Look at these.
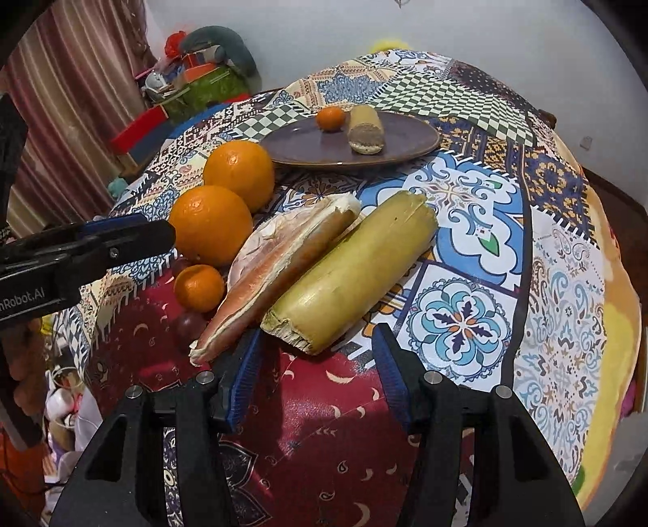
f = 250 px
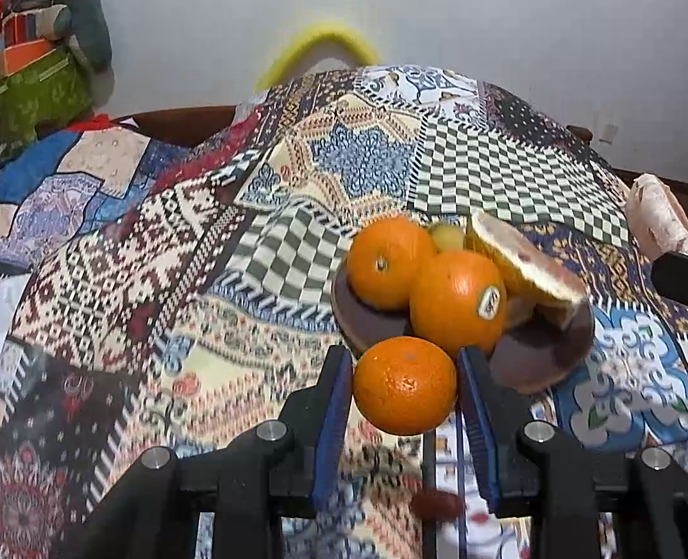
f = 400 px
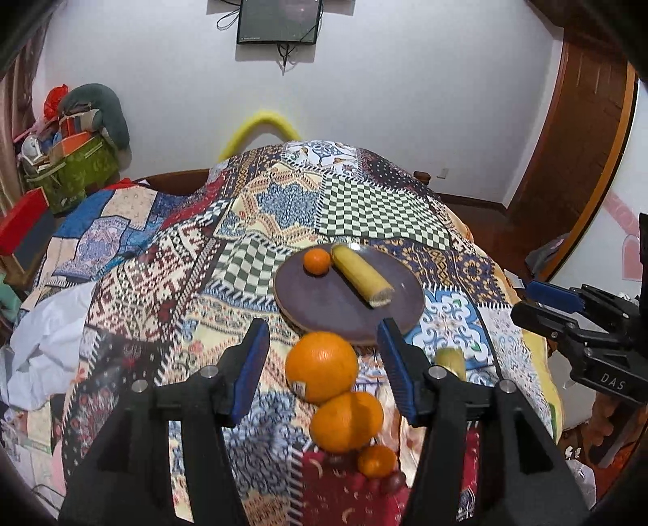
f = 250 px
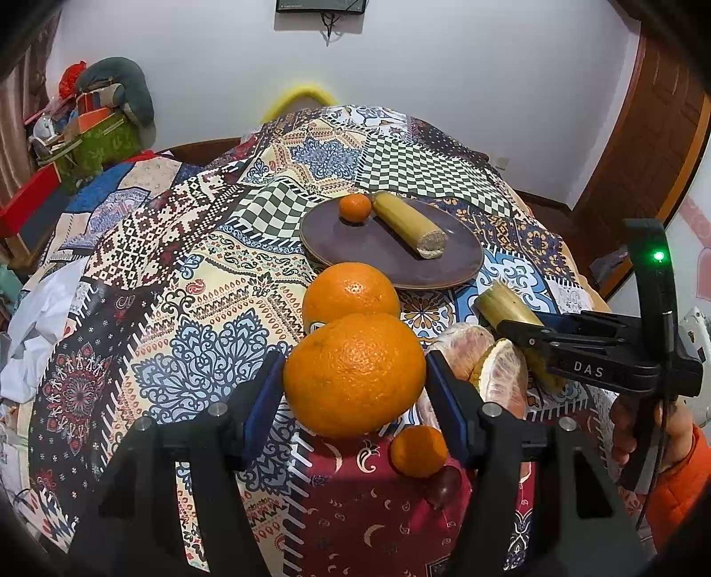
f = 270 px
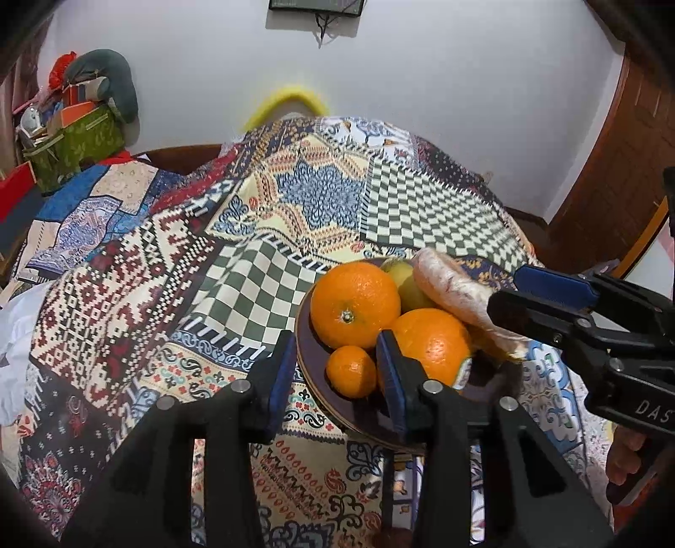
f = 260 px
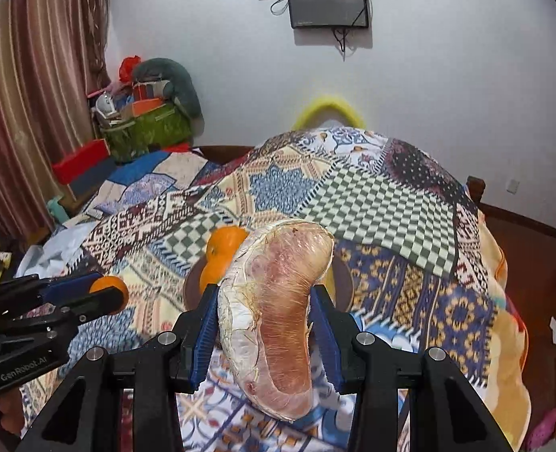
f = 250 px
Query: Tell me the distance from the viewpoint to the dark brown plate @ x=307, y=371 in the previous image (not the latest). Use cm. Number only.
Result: 15.4
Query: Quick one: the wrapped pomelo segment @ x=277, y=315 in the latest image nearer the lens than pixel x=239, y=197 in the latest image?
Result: Yes
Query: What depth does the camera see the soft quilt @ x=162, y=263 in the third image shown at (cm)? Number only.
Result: 29.1
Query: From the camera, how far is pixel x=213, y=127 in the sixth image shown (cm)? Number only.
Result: 160.2
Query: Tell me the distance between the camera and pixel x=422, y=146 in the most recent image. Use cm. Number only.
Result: 118.6
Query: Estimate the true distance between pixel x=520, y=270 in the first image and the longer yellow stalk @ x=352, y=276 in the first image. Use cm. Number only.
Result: 11.4
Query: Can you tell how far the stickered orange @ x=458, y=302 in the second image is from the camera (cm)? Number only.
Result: 20.5
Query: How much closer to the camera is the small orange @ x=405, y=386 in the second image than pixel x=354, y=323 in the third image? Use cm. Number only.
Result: 16.8
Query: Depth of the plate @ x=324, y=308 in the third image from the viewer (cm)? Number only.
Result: 29.5
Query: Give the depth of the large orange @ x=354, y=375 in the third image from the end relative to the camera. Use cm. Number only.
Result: 9.1
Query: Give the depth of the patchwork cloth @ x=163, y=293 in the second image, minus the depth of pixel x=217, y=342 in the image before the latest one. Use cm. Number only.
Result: 11.0
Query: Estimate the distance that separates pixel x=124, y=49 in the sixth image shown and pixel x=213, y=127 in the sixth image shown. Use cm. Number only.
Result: 112.8
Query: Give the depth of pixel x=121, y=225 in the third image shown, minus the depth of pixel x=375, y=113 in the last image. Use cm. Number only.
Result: -58.4
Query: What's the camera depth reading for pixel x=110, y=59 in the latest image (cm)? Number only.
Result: 133.9
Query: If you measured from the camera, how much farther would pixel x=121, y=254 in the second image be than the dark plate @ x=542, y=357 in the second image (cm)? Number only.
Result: 5.6
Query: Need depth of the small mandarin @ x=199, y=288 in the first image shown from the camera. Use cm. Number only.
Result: 13.8
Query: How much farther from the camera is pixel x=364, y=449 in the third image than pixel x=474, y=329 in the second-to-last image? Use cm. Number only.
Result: 2.4
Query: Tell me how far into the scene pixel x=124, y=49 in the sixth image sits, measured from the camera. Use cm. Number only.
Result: 133.7
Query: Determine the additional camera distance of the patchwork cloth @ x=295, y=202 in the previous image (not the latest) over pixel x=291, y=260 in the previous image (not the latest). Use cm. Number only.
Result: 4.8
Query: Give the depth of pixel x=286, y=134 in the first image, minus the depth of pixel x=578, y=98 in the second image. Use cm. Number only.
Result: -102.6
